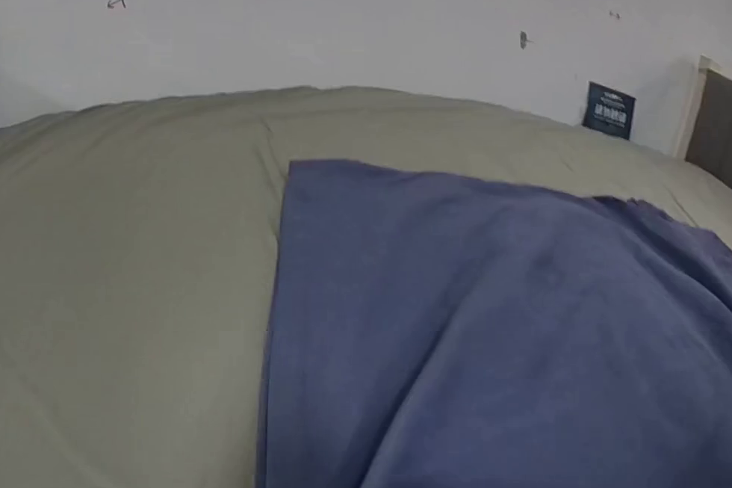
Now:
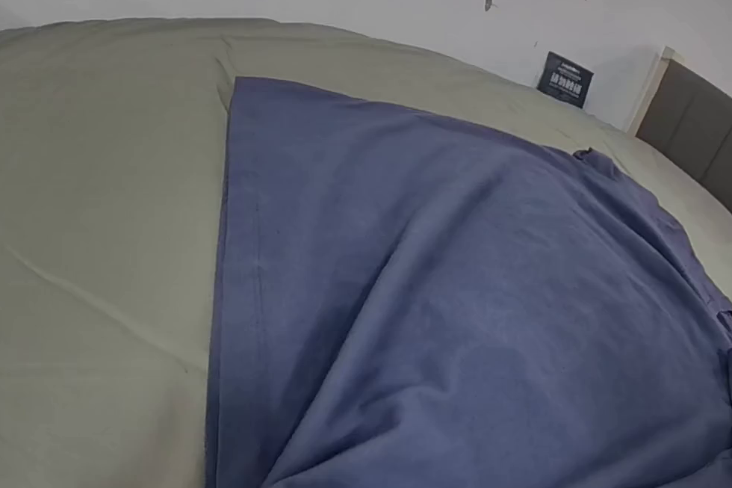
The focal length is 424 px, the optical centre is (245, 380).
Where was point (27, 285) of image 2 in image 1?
[84, 477]
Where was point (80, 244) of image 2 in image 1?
[137, 424]
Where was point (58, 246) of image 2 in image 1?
[113, 425]
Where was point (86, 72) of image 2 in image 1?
[127, 173]
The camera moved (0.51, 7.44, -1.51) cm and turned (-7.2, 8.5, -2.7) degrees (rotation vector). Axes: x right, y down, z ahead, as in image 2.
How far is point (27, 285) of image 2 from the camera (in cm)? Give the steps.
In image 1: (84, 477)
Lens distortion: too large to triangulate
Estimated depth ~ 21.7 cm
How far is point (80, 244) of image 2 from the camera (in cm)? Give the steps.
In image 1: (137, 424)
Lens distortion: too large to triangulate
Estimated depth ~ 23.7 cm
